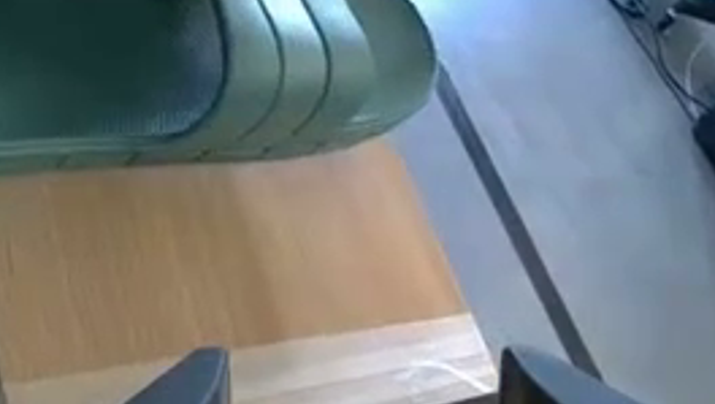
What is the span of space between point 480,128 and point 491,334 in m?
0.655

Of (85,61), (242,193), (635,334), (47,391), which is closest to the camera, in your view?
(47,391)

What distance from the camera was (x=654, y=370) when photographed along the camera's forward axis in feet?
7.041

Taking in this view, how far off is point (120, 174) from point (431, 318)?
0.457 ft

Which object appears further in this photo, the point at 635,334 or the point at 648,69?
the point at 648,69

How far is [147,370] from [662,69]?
3.096m

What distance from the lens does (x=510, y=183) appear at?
2.275 meters

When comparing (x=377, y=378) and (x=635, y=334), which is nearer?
(x=377, y=378)

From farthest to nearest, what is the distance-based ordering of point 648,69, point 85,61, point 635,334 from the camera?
point 648,69
point 635,334
point 85,61

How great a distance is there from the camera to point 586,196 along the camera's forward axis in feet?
7.951

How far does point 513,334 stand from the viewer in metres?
1.948

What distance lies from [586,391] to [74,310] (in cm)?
21.9

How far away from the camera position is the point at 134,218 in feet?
1.025

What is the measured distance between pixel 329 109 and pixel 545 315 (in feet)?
5.896

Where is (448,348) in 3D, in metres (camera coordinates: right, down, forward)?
(0.036, 0.060, 0.360)

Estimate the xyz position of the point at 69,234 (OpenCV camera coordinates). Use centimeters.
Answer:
(-9.8, 1.1, 29.1)

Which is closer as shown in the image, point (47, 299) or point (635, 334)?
point (47, 299)

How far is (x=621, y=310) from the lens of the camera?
2218mm

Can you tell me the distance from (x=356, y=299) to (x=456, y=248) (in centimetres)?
168.3

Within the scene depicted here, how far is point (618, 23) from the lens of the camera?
3166mm

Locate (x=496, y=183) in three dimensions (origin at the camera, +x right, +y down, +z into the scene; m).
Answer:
(0.345, -0.045, 2.246)

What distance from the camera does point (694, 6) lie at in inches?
129.06

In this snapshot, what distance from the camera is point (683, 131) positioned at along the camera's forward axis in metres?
2.944
